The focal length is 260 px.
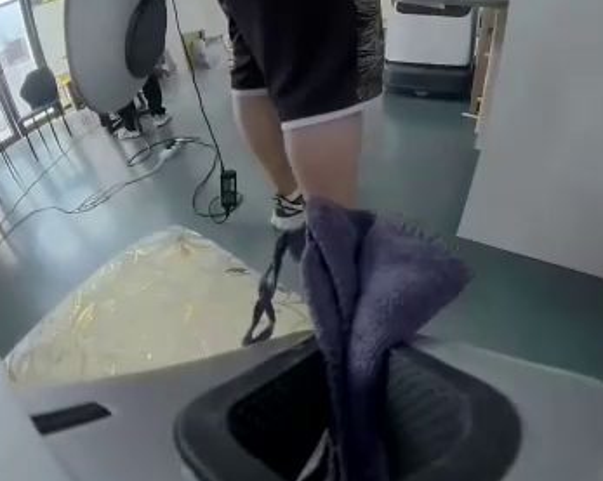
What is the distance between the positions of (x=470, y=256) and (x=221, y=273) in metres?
0.687

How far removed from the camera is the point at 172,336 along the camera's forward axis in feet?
0.486

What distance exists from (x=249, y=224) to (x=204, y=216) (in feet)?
0.653

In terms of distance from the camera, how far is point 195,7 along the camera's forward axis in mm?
3918

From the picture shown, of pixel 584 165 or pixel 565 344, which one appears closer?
pixel 584 165

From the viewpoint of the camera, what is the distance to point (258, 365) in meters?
0.081

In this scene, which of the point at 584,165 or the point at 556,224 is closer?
the point at 584,165

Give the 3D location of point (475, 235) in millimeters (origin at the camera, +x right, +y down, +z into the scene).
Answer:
(491, -2, 644)

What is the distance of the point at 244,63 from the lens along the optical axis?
46.7 cm

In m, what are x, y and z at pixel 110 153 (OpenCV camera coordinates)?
(-1.357, -0.549, 1.610)

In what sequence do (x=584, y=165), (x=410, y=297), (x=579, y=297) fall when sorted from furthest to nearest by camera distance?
(x=579, y=297)
(x=584, y=165)
(x=410, y=297)

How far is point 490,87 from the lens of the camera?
77.6 cm

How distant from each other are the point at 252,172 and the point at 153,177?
0.547 m

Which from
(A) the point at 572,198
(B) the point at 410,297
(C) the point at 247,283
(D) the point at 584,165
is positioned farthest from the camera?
(A) the point at 572,198

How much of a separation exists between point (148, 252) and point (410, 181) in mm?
902

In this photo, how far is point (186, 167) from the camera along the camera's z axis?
1.251 metres

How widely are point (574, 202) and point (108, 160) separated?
225.4cm

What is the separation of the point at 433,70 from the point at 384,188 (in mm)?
1237

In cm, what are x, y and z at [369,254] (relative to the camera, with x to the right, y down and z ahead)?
(2.7, 0.6, 10.3)

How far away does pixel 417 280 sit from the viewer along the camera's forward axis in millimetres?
91

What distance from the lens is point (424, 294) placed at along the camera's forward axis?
3.55 inches

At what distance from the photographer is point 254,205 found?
3.132 feet
